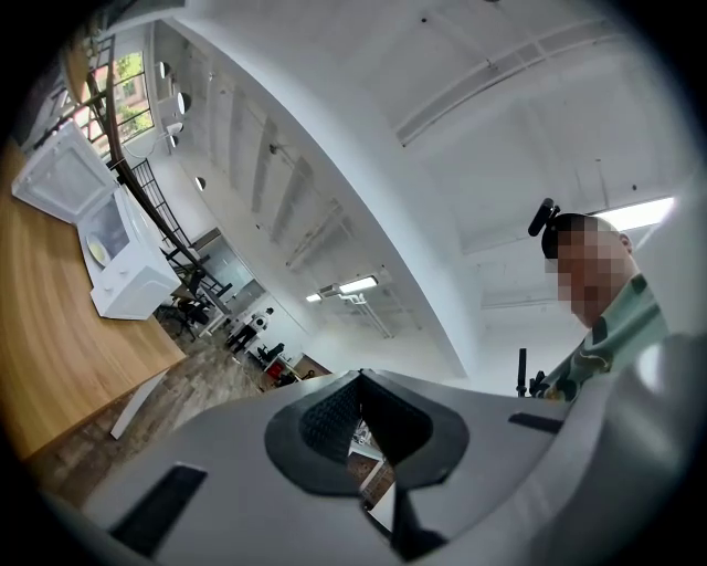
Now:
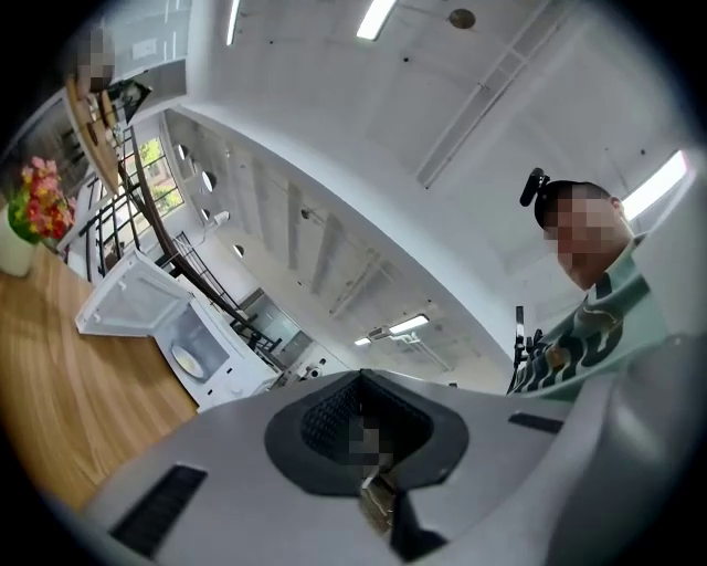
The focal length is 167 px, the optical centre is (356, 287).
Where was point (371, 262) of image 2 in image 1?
[333, 214]
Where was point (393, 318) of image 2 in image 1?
[345, 277]
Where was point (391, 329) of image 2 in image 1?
[341, 288]
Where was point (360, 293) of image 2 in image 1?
[318, 247]
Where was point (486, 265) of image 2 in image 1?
[442, 237]
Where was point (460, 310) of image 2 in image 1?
[401, 267]
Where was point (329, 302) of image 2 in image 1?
[287, 253]
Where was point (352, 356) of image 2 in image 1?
[303, 312]
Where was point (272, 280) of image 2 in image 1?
[230, 220]
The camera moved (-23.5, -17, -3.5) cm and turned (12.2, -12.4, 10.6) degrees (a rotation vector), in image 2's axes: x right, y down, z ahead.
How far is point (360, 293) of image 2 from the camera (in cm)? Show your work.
Match in image 1: (318, 247)
Lens distortion: small
Corrected for the turn = (318, 247) rotated by (-12.2, 12.4, -10.6) degrees = (352, 288)
Disparity in x = 352 - 360 = -8 px, too small to triangulate
Estimated depth: about 447.8 cm
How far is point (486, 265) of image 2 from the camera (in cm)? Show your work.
Match in image 1: (442, 237)
Lens distortion: too large to triangulate
Estimated depth: about 161.1 cm
